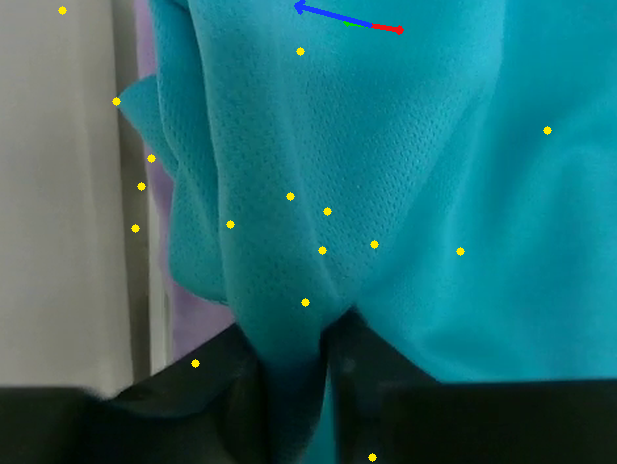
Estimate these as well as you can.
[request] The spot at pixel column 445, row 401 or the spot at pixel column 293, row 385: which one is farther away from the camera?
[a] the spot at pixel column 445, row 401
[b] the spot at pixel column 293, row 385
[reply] [b] the spot at pixel column 293, row 385
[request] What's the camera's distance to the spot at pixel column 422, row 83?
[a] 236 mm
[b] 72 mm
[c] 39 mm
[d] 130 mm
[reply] [d] 130 mm
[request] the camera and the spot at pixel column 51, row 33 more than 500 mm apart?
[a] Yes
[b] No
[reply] [b] No
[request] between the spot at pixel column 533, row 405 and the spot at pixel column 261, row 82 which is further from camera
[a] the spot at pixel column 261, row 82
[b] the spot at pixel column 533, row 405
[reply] [a] the spot at pixel column 261, row 82
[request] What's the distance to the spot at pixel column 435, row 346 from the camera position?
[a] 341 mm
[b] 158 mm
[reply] [b] 158 mm
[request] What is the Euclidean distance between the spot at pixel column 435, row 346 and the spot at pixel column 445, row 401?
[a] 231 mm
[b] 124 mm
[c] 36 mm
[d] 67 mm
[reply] [b] 124 mm
